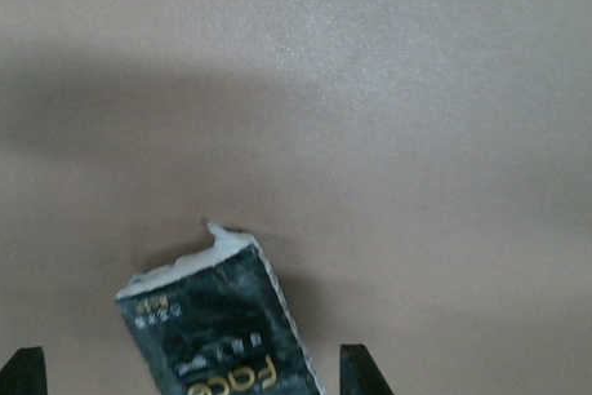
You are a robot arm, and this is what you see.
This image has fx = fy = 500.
### Which direction along each gripper axis, and how far, to get the fingertips on the dark printed snack packet (cm)?
0.6 right, 1.2 up, 0.1 back

